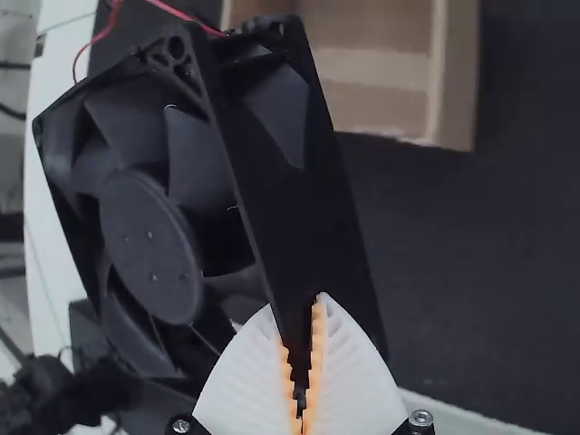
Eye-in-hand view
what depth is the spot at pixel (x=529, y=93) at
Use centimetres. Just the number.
31.3
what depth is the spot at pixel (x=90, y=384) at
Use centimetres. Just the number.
56.6
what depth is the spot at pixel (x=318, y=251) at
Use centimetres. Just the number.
14.9
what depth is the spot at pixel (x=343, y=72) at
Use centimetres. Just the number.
39.2
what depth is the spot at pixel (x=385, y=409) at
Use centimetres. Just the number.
10.6
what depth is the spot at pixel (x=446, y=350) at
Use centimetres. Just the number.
36.8
